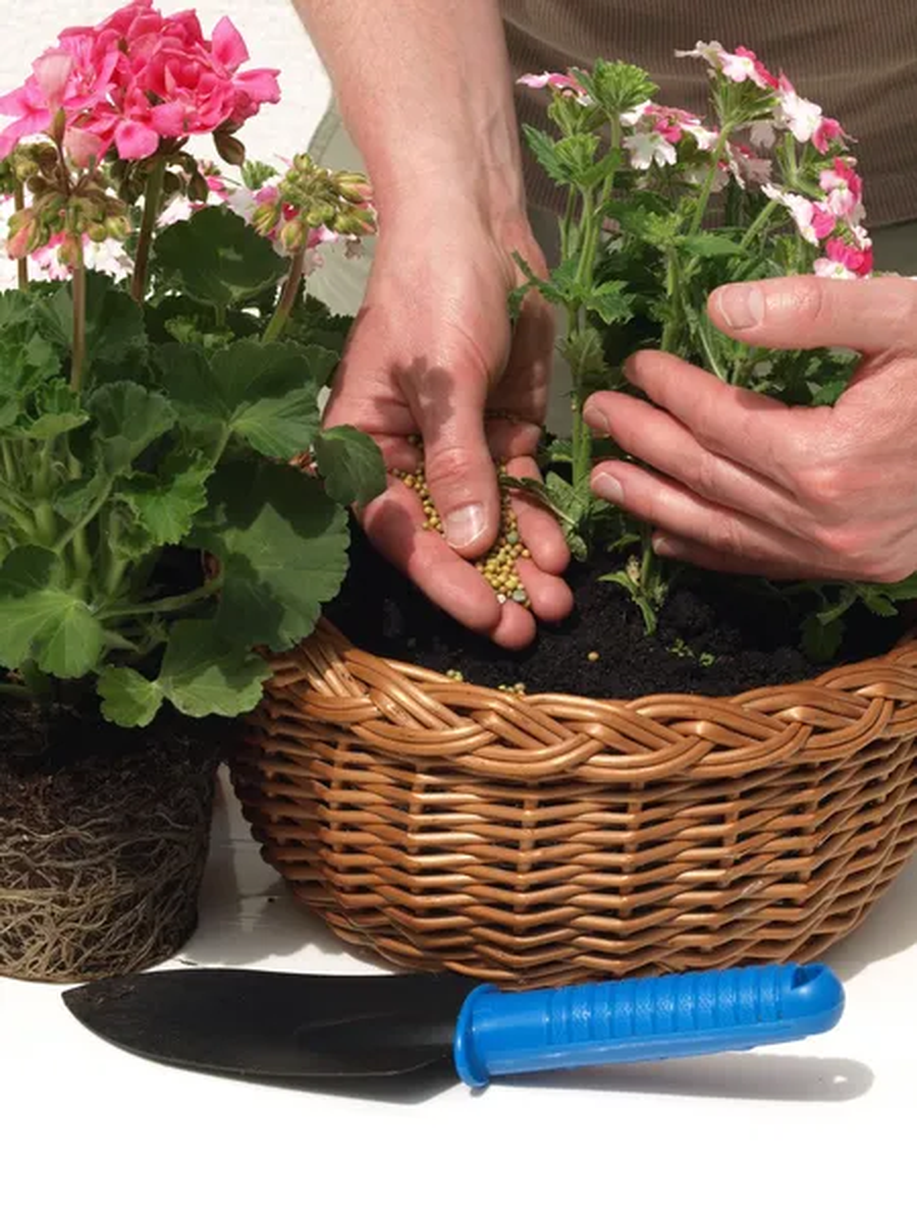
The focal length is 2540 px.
[request] I'm about to grab the blue plastic handle. How wide is it? Measure in centimetres. No need to be exact.
[reply] 3 cm
[request] Give me a length estimate for the blue plastic handle.
a. 9 cm
b. 24 cm
c. 15 cm
[reply] c. 15 cm
[request] How long is the garden trowel please?
a. 20 cm
b. 13 cm
c. 30 cm
[reply] c. 30 cm
